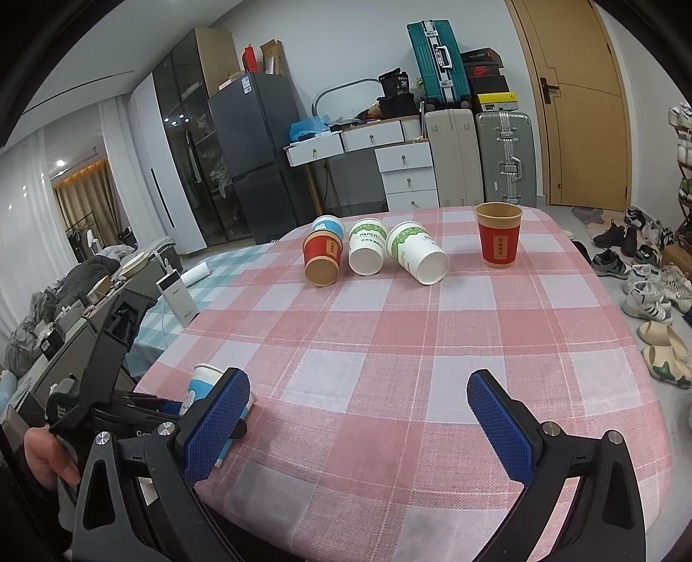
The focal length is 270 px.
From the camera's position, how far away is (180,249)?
2.850 metres

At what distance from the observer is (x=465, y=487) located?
0.461ft

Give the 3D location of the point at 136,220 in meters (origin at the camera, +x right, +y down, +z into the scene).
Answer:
(-2.717, -0.957, 2.315)

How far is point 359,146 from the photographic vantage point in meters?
1.571

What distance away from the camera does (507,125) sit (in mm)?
1142

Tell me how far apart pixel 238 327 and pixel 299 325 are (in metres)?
0.121

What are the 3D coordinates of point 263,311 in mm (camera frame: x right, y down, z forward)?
(-154, 23, 421)

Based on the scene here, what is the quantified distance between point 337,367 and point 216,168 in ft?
8.607

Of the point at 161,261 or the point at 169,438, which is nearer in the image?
the point at 169,438

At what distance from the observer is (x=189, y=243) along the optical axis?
9.002 feet

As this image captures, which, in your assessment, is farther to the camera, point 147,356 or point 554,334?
point 147,356

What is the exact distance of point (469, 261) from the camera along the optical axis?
38.3 cm

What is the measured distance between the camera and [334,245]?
0.442 m

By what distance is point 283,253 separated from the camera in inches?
24.84

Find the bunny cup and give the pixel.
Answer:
(203, 387)

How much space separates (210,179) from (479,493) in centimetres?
290.1

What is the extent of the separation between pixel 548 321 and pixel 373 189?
2.210m

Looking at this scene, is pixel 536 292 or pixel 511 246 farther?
pixel 511 246
